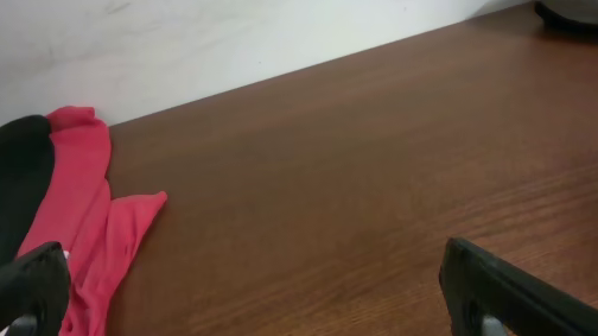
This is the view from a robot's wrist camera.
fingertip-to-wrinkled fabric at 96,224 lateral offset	Left by 16.0 cm.
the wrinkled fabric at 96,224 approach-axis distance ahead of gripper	22.6 cm.
